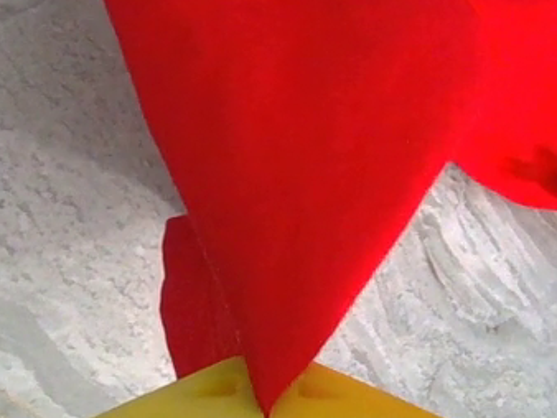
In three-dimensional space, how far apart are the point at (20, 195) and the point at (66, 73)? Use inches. Just about 1.5 inches.
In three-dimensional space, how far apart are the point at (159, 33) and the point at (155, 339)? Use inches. Just about 3.9 inches.
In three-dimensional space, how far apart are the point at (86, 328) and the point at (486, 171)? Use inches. Just about 8.1 inches.
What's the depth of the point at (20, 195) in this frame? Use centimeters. 17.9 centimeters from the camera.
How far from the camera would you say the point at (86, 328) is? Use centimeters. Its depth is about 19.6 centimeters.
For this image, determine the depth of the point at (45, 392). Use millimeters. The camera is 189 millimeters from the point at (45, 392).
